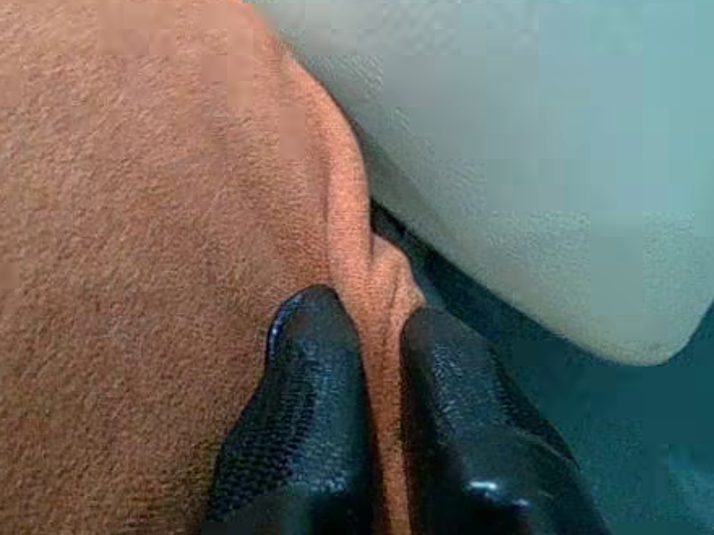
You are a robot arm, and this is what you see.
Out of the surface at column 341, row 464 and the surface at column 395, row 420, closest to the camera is the surface at column 341, row 464.
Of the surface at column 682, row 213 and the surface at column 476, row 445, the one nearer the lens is the surface at column 476, row 445.
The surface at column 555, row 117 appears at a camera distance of 11.4 cm.
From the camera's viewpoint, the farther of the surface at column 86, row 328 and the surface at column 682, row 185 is the surface at column 682, row 185.
